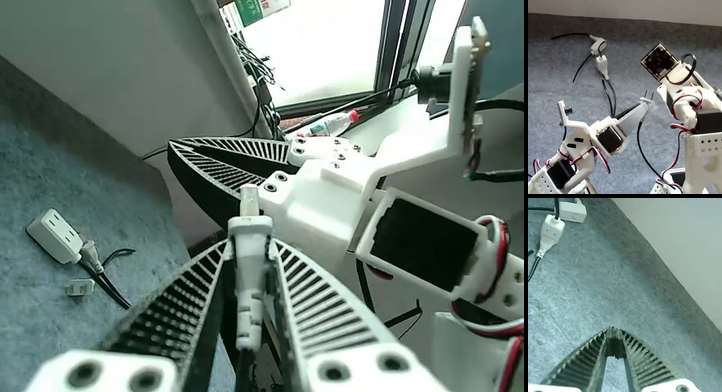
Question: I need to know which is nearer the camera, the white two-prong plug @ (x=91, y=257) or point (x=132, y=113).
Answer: the white two-prong plug @ (x=91, y=257)

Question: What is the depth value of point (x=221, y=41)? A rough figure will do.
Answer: 56 centimetres

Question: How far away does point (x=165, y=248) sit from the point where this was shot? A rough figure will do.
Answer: 65 centimetres

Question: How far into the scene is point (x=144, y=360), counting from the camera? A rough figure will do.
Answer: 8 centimetres

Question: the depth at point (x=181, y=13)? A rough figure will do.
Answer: 52 centimetres

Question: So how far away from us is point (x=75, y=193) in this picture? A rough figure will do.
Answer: 47 centimetres

